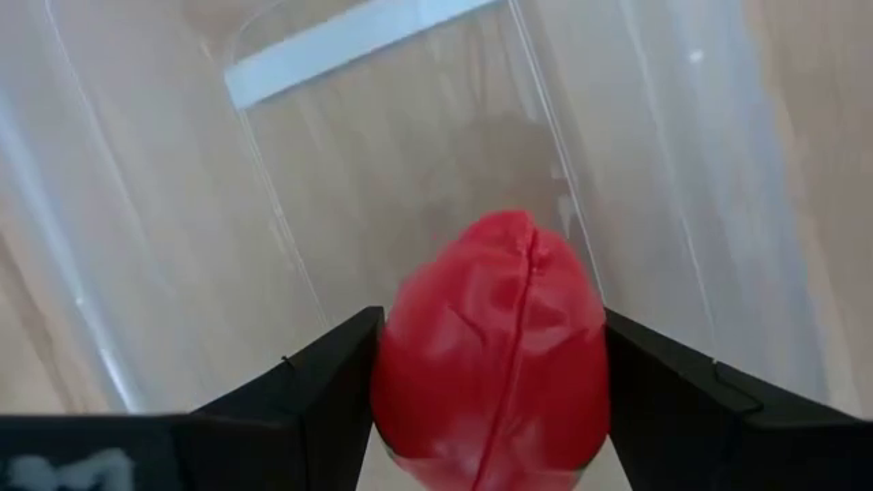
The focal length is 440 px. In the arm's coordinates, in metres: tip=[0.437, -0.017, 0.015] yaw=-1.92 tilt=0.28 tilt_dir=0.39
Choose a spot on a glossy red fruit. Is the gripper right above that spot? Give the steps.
Glossy red fruit: pixel (493, 388)
Going straight down, the gripper lands at: (481, 322)
Gap right in the image ≈ 0.005 m
Gap up in the image ≈ 0.000 m
Image right, in the arm's axes = (cos(yaw), sin(yaw)) = (cos(-1.92), sin(-1.92)) = (-0.342, -0.940)
Image up, in the arm's axes = (-sin(yaw), cos(yaw)) = (0.940, -0.342)
Move = gap right × image right + gap up × image up = 0.005 × (-0.342, -0.940) + 0.000 × (0.940, -0.342) = (-0.002, -0.005) m
Goal = tip + move = (0.437, -0.017) + (-0.002, -0.005) = (0.435, -0.022) m
Distance to move = √((-0.002)² + (-0.005)²) = 0.005 m
Lined up (within 0.02 m)? 0.005 < 0.02, so yes
